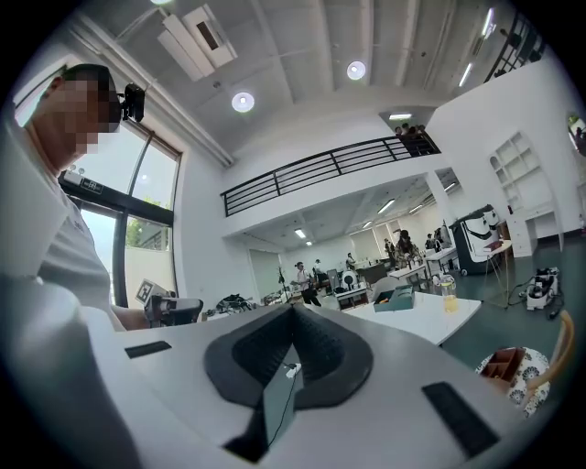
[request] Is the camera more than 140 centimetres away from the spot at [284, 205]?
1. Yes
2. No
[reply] 1. Yes
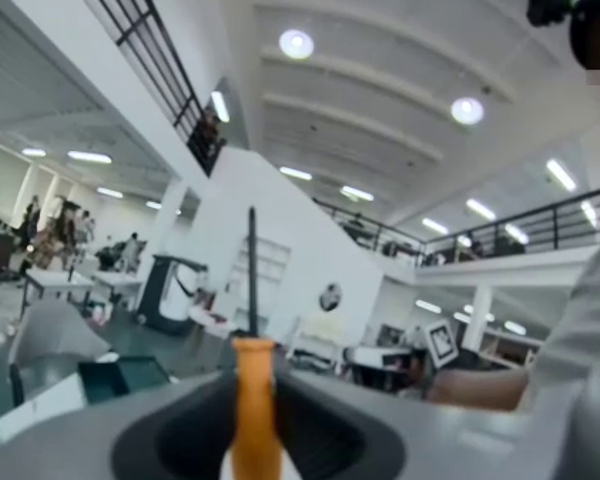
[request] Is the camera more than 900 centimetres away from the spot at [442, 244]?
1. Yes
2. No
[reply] 2. No
